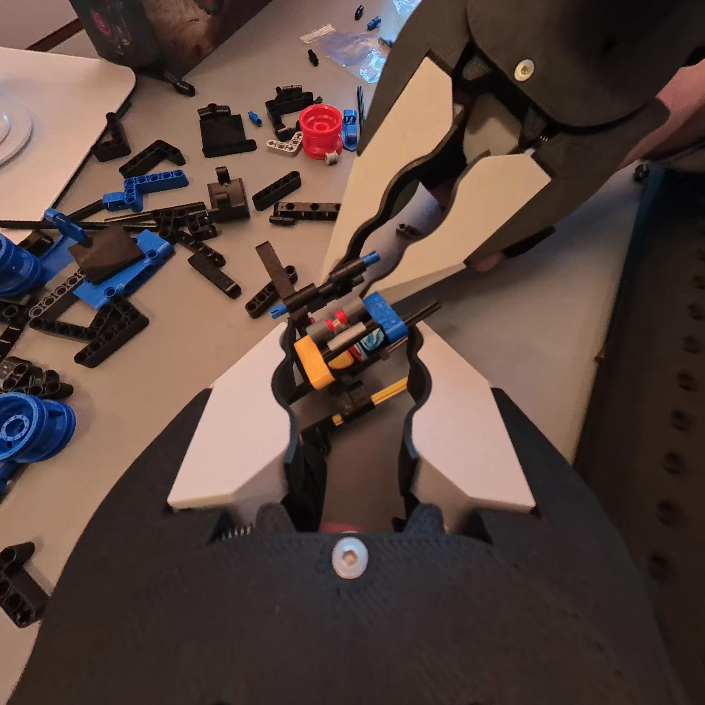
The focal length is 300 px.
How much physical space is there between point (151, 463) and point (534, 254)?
22.9cm

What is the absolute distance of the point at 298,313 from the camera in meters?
0.136

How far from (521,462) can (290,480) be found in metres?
0.055

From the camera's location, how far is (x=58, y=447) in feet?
0.474

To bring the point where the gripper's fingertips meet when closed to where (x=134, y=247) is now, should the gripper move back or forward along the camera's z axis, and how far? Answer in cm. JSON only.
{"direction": "forward", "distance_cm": 2.6}

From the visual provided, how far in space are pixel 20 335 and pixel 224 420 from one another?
178mm

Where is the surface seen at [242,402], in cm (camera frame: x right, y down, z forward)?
(-3.2, 1.4, 8.6)

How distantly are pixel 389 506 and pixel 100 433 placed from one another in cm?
14.9

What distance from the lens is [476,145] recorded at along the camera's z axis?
0.430ft

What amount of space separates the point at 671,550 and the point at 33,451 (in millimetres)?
279

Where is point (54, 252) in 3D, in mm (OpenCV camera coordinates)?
(-186, -62, 185)

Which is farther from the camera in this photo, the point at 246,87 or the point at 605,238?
the point at 246,87

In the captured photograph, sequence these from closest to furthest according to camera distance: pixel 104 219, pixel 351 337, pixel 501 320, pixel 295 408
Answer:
pixel 351 337 < pixel 295 408 < pixel 501 320 < pixel 104 219

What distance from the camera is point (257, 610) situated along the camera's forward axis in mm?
43

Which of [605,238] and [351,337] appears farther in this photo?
[605,238]

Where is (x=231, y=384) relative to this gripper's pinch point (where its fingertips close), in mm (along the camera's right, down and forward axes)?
(-38, 26, -59)

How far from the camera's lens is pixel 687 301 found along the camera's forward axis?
0.530 ft

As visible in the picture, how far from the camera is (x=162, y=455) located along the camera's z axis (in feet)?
0.231

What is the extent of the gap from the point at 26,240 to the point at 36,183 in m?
0.055

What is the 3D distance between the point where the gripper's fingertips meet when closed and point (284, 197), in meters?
0.120

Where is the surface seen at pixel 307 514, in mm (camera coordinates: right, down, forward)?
(-20, 74, 135)

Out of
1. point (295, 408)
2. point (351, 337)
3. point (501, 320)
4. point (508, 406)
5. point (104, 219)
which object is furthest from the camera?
point (104, 219)

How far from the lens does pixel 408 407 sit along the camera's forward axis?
159mm

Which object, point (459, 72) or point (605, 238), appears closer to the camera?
point (459, 72)

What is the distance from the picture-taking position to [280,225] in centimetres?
20.0

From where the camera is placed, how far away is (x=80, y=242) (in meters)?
0.177

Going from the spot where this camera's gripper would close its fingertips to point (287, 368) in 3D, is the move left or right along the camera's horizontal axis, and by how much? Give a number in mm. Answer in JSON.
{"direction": "left", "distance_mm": 23}
